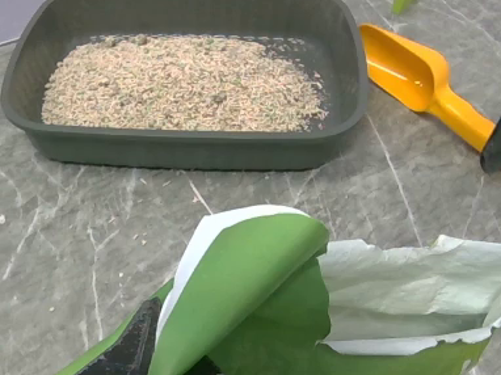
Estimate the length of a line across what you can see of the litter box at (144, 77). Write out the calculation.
Actual size ≈ 35.5 cm
Endpoints: (5, 77), (366, 77)
Apparent size = 366 − 5 = 361 px
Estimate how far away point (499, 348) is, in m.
0.396
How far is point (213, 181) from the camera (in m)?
0.505
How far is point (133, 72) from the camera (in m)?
0.587
